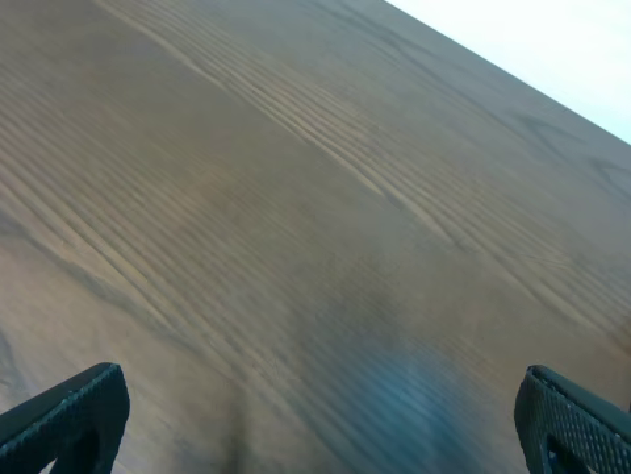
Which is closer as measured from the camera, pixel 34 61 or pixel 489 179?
pixel 34 61

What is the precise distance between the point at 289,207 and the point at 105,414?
0.215 meters

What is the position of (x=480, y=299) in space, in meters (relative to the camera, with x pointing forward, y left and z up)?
(0.291, -0.113, -0.043)

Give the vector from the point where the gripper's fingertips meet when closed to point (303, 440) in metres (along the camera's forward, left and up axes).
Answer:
(0.108, 0.005, -0.063)

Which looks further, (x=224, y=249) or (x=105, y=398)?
(x=224, y=249)

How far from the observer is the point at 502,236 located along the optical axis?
34.1 centimetres

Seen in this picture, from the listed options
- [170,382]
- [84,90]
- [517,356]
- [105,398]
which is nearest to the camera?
[105,398]

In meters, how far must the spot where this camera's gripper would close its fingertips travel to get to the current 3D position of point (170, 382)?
0.132

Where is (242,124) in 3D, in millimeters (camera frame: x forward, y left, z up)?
(334, 57, 88)

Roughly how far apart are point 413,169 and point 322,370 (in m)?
0.202

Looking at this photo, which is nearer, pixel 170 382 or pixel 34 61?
pixel 170 382

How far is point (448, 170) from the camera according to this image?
0.376 metres

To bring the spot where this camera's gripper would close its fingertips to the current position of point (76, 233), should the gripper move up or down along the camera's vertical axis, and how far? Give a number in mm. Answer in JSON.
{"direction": "up", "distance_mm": 36}

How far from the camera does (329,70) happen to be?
0.423 meters

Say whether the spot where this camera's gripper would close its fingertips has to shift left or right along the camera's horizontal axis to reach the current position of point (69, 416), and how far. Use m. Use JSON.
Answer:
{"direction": "left", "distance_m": 0.043}

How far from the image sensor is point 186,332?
0.220m

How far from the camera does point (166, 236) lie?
0.828 feet

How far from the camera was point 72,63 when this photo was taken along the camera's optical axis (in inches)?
12.68

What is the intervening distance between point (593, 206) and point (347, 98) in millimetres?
260

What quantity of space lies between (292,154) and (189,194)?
9.0 cm

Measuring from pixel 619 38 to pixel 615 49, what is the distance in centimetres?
1.2

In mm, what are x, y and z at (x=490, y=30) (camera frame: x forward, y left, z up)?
(555, -230, 270)

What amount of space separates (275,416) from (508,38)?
55.6cm

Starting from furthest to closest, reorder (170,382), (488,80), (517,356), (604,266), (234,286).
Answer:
(488,80), (604,266), (517,356), (234,286), (170,382)

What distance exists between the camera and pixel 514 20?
0.535 m

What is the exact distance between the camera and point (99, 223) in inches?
9.63

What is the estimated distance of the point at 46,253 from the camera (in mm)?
225
